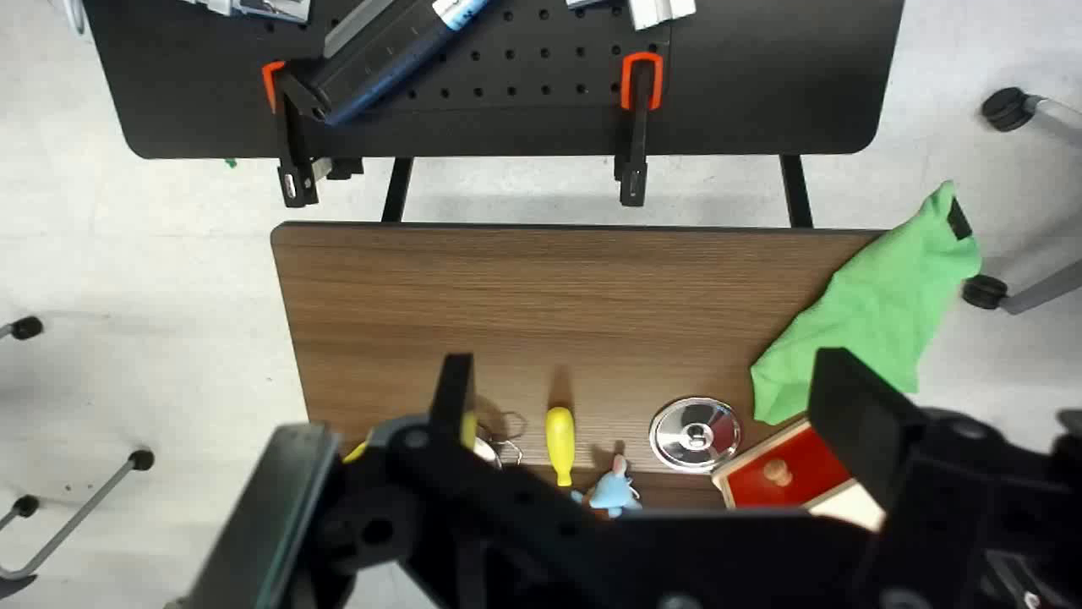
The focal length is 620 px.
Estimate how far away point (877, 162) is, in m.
1.25
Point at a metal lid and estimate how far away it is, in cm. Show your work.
Pixel: (696, 425)
Edges: (649, 434), (740, 434)
Size in the image = 740 − 649 = 91 px
Actual size ≈ 9.6 cm
Depth = focal length × actual size ÷ size in the image = 620 × 9.6 ÷ 91 = 65.4 cm
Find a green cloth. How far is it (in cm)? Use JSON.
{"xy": [892, 290], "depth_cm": 56.0}
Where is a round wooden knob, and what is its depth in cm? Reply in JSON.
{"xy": [775, 470], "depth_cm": 64.1}
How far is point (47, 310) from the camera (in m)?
1.70
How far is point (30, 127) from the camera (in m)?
1.45
